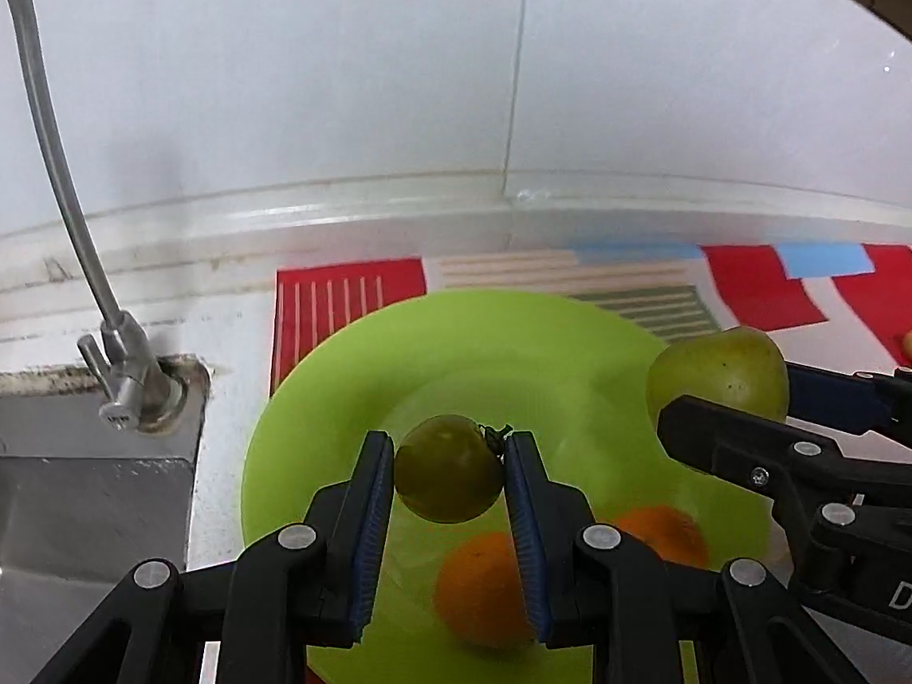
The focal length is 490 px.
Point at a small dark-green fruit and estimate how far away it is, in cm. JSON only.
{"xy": [450, 475], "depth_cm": 11.4}
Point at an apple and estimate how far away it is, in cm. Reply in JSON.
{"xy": [721, 370], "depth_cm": 13.4}
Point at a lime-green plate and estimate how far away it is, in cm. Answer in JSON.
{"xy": [502, 346], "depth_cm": 24.9}
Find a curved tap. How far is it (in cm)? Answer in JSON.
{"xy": [48, 131], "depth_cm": 13.1}
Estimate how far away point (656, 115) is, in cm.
28.6
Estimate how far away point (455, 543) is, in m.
0.18
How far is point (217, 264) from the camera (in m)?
0.28
